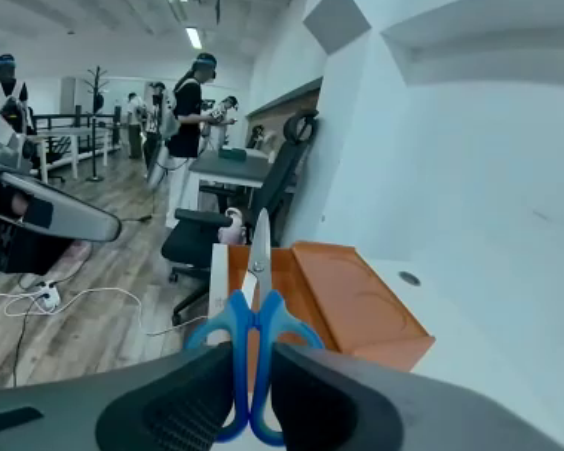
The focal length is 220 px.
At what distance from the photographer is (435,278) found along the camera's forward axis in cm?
60.9

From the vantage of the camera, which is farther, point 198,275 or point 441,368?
point 198,275

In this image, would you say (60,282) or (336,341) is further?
(60,282)

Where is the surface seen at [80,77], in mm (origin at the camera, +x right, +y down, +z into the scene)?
(-4542, -3579, 3465)

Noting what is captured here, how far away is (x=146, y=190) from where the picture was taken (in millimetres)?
3106

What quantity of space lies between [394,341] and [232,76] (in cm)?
560.4

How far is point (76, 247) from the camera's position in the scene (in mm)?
1456

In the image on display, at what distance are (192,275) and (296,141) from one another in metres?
1.145

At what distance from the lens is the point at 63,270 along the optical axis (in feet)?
3.871

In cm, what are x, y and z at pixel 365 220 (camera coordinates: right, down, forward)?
(36.3, -2.3, 96.1)

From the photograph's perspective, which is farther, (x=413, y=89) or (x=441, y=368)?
(x=413, y=89)

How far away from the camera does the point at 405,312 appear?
0.318 meters

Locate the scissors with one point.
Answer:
[253,333]

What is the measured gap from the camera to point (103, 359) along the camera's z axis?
795mm

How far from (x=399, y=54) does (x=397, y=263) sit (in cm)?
78.6

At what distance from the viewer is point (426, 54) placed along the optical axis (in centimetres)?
66.2

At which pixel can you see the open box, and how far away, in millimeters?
(345, 294), 333 millimeters

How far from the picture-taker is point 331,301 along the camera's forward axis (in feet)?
1.014

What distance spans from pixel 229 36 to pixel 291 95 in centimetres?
371.7
